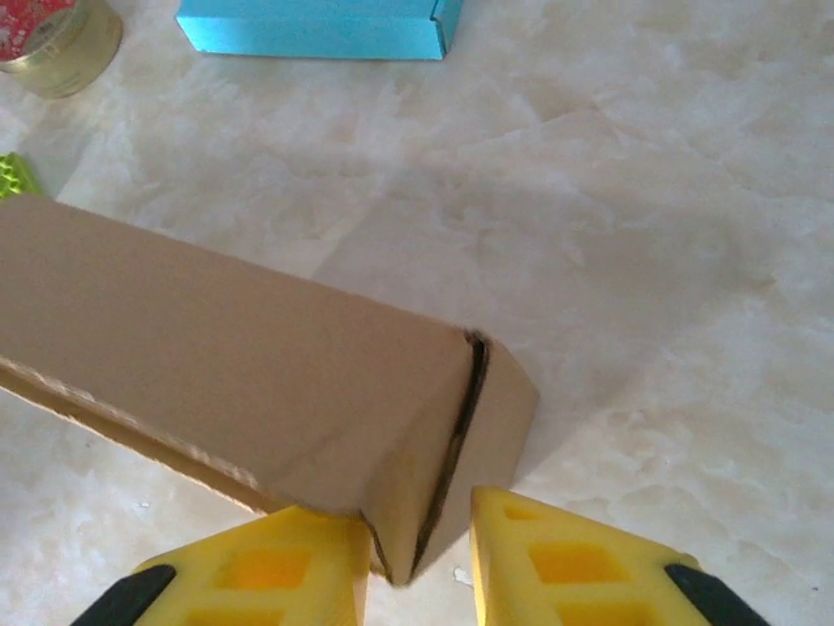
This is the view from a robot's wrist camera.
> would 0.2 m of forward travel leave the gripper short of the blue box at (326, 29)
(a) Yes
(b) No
(a) Yes
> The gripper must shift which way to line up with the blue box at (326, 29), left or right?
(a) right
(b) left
(b) left
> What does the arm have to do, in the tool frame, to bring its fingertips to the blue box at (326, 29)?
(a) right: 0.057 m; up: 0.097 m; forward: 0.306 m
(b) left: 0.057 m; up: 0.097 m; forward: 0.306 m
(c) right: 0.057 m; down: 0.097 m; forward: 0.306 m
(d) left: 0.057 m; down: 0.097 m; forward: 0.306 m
(b) left: 0.057 m; up: 0.097 m; forward: 0.306 m
